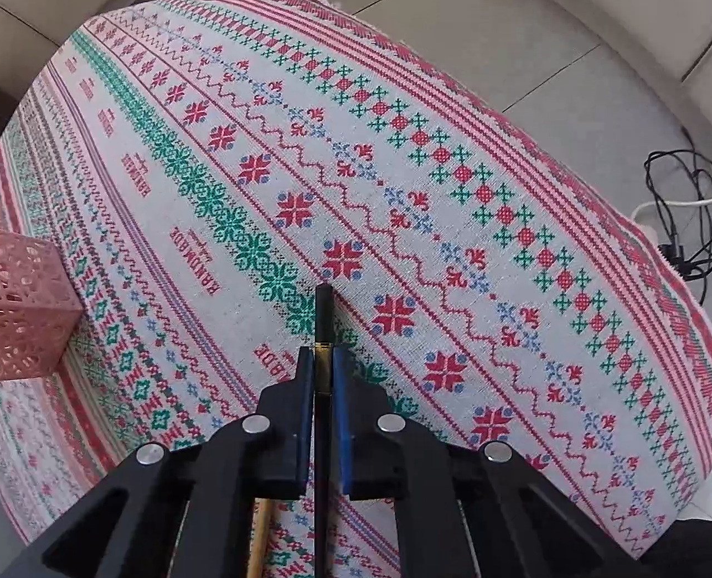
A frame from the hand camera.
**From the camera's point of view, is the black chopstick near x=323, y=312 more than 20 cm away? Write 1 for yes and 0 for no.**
0

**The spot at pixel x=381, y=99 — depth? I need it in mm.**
The camera is 132 mm from the spot at pixel x=381, y=99.

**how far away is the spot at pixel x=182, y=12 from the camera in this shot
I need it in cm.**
Approximately 16.8 cm.

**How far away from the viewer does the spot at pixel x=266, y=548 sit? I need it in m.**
About 0.123 m from the camera.

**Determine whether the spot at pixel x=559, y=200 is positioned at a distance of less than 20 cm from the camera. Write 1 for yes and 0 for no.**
1

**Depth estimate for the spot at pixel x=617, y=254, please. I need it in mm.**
The spot at pixel x=617, y=254 sits about 110 mm away.

